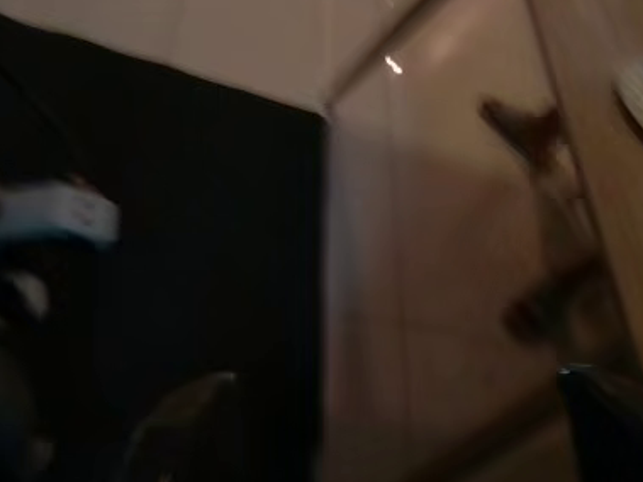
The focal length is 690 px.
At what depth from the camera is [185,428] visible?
0.288 ft

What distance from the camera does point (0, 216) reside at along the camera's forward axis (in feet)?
1.790

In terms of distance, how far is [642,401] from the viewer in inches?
3.55

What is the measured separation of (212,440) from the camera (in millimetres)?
94

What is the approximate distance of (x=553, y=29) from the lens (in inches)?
31.08

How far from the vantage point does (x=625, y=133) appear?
28.40 inches

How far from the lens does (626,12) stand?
2.960ft

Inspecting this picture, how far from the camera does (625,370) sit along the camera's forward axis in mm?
692

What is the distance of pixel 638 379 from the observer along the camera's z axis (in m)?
0.537
